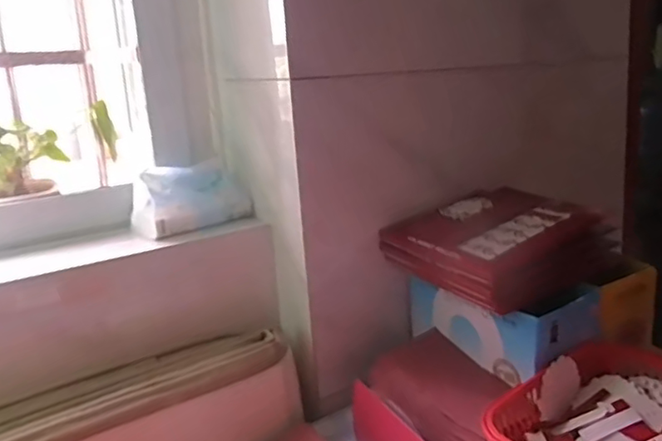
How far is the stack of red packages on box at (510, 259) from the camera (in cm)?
69.9
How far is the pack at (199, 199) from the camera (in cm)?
72.8
